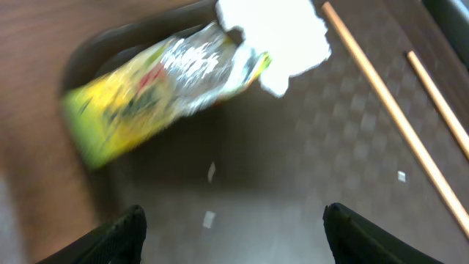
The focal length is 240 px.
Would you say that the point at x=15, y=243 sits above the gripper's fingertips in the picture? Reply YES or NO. NO.
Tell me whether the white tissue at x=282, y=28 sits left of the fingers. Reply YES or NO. NO
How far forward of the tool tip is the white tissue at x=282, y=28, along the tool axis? 0.138 m more.
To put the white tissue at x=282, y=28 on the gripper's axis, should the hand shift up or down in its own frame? Shift up.
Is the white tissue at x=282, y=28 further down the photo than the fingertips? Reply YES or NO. NO.
